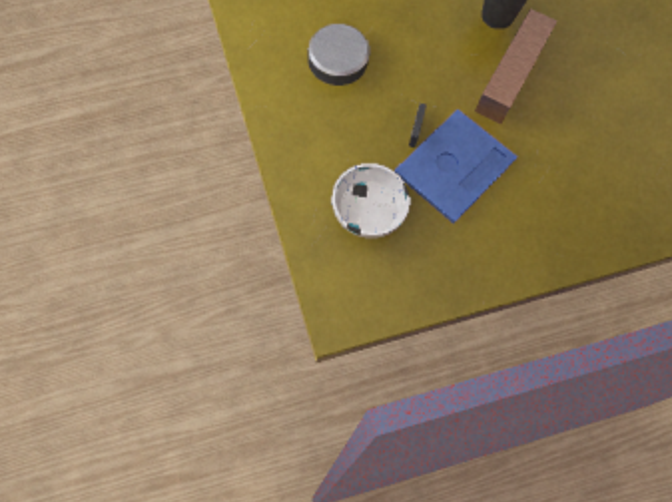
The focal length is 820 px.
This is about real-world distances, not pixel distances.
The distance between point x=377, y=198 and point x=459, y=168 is 11.8cm.
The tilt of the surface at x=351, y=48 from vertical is 90°.
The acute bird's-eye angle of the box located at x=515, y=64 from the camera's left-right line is 61°.
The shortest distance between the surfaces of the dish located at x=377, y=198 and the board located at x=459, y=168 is 1.9cm.
